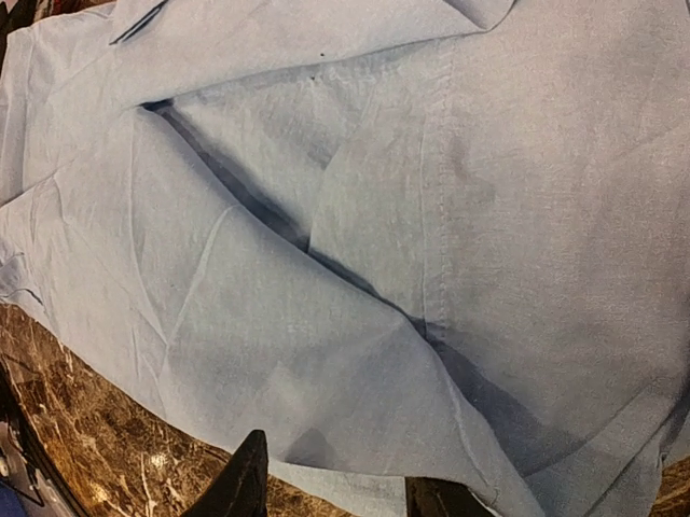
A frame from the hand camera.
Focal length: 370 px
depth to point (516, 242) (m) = 0.091
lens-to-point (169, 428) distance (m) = 0.196
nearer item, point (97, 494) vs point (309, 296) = point (309, 296)
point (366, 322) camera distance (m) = 0.115
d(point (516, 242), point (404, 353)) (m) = 0.045
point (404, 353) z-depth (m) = 0.105
